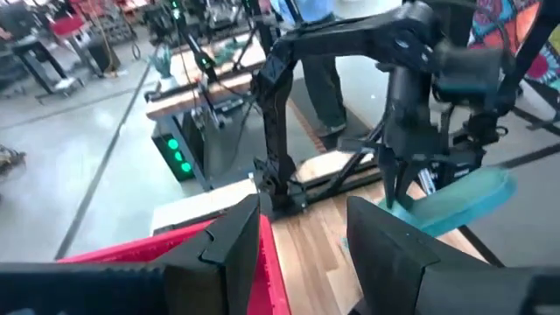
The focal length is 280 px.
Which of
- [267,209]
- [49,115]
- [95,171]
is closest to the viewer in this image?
[267,209]

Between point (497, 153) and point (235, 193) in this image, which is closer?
point (235, 193)

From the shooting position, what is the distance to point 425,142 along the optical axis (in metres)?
0.391

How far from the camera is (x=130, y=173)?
8.886 ft

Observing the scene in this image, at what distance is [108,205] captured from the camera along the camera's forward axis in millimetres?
2411

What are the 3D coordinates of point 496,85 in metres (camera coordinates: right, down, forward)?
(0.264, -0.092, 0.345)

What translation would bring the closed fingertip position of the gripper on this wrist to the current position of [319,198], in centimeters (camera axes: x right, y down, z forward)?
(9.5, 8.7, 68.2)

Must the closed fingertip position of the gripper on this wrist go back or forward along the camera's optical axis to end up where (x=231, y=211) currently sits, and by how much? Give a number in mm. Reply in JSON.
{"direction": "back", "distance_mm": 21}

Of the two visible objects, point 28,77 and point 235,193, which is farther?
point 28,77

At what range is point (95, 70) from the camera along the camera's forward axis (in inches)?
203.68

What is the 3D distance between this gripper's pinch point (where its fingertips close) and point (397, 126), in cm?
33.3

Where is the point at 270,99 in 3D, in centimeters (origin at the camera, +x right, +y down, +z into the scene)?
(-2.3, -12.3, 57.4)

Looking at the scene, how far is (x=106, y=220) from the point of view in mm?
2255

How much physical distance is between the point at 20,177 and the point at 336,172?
3829mm

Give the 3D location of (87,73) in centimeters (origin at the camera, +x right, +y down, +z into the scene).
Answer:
(-361.4, -161.2, 519.3)

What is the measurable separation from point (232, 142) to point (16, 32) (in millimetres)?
4641

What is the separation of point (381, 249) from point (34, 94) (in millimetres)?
6857

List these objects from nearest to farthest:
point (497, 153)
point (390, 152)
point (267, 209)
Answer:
point (390, 152), point (267, 209), point (497, 153)

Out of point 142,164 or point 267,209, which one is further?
point 142,164

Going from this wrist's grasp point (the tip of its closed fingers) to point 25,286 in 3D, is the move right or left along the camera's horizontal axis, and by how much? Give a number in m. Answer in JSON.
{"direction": "left", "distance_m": 0.042}

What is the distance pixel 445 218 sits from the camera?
370 mm

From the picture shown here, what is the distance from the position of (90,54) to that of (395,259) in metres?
6.311

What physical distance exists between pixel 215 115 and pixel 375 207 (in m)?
2.723

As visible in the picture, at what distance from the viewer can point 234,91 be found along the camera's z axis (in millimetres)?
1582

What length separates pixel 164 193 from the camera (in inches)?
92.63

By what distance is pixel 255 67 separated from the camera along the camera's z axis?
1.676 metres

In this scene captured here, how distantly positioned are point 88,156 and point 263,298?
3356mm
